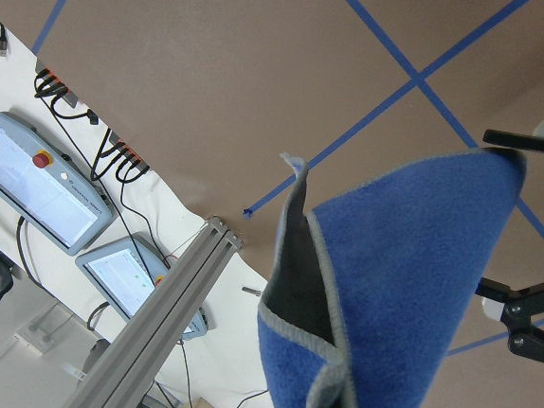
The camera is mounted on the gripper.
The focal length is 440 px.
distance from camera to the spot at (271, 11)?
20.8 in.
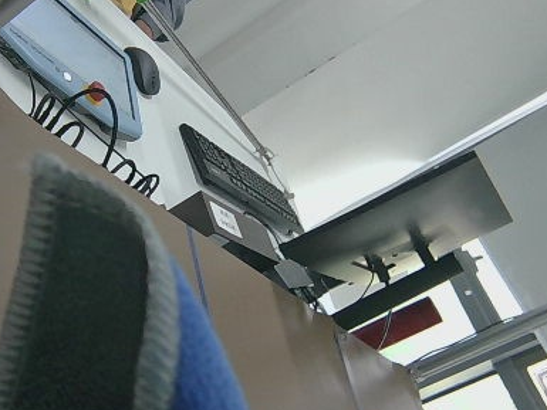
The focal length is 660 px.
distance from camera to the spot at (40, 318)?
4.9 in.
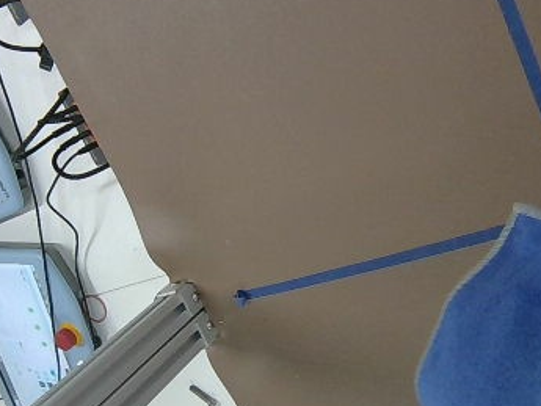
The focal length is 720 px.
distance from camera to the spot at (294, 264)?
25.8 in.
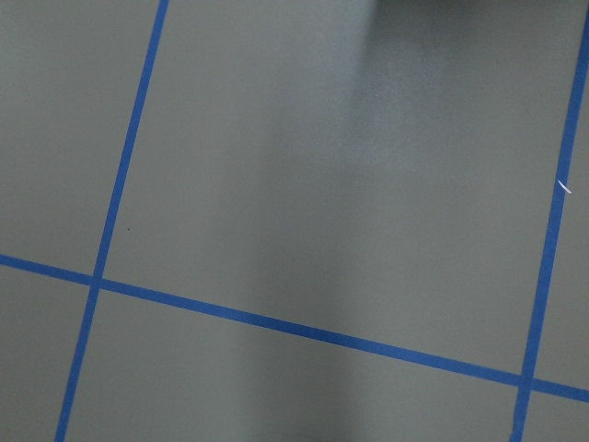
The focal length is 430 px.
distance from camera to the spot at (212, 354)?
15.5 in.
